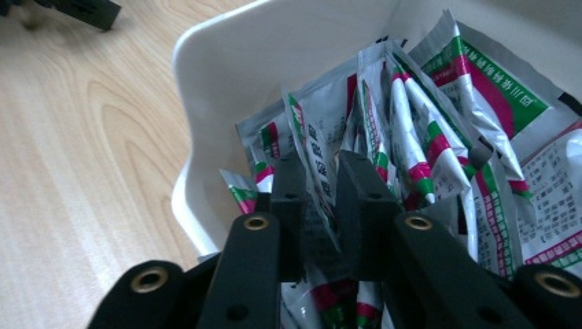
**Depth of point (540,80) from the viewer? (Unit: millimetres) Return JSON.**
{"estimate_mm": 120}

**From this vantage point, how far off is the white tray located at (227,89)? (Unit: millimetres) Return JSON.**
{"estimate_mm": 100}

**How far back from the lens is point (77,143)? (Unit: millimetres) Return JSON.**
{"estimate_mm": 190}

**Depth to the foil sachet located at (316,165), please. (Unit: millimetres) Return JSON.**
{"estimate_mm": 101}

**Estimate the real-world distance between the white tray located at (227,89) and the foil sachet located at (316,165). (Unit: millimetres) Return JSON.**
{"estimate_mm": 39}

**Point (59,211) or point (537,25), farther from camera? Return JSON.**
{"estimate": "point (59,211)"}

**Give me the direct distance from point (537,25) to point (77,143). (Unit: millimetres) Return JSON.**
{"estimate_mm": 250}

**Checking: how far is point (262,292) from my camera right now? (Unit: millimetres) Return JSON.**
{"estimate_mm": 51}

